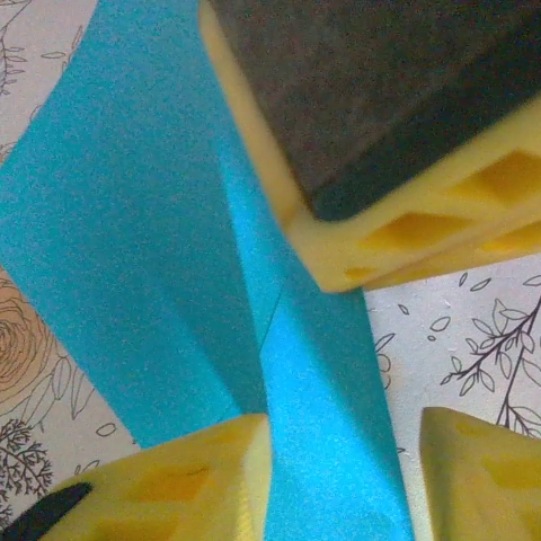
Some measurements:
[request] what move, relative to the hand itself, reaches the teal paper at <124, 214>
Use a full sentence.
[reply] The fingertips will meet the teal paper at <124, 214> after a gripper-frame move of 6.6 cm left, 3.0 cm up and 5.6 cm forward.
